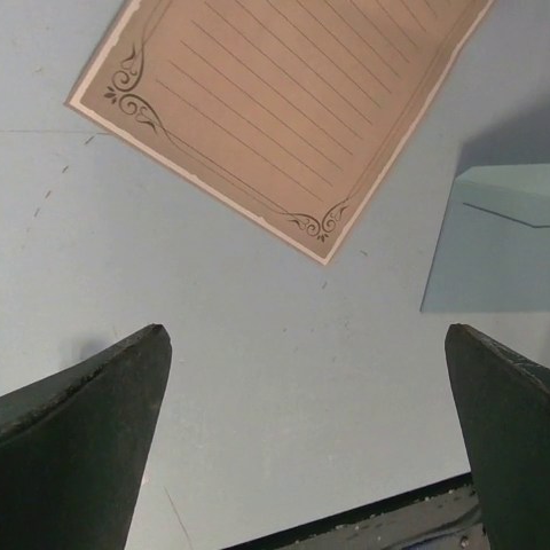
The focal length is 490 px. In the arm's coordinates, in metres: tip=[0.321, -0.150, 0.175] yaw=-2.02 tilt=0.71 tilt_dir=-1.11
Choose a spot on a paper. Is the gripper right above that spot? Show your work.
Paper: at (272, 92)
Spot straight below the gripper: (174, 226)
Gap right in the image ≈ 0.064 m
Gap up in the image ≈ 0.075 m
Image right, in the arm's axes = (cos(yaw), sin(yaw)) = (cos(-2.02), sin(-2.02)) = (-0.434, -0.901)
Image up, in the arm's axes = (-sin(yaw), cos(yaw)) = (0.901, -0.434)
Move = gap right × image right + gap up × image up = 0.064 × (-0.434, -0.901) + 0.075 × (0.901, -0.434) = (0.040, -0.090) m
Target = tip + move = (0.321, -0.150) + (0.040, -0.090) = (0.361, -0.240) m
Length of the move = √(0.040² + (-0.090)²) = 0.098 m
Lined up (within 0.02 m)? 0.098 ≥ 0.02, so no
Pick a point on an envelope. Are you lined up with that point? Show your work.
Envelope: at (527, 211)
Spot straight below the gripper: (174, 226)
Gap right in the image ≈ 0.306 m
Gap up in the image ≈ -0.021 m (measured in the arm's xy plane; from this camera angle, the point appears above the landing spot)
Image right, in the arm's axes = (cos(yaw), sin(yaw)) = (cos(-2.02), sin(-2.02)) = (-0.434, -0.901)
Image up, in the arm's axes = (-sin(yaw), cos(yaw)) = (0.901, -0.434)
Move = gap right × image right + gap up × image up = 0.306 × (-0.434, -0.901) + (-0.021) × (0.901, -0.434) = (-0.152, -0.267) m
Target = tip + move = (0.321, -0.150) + (-0.152, -0.267) = (0.169, -0.417) m
Length of the move = √((-0.152)² + (-0.267)²) = 0.307 m
Lined up (within 0.02 m)? 0.307 ≥ 0.02, so no
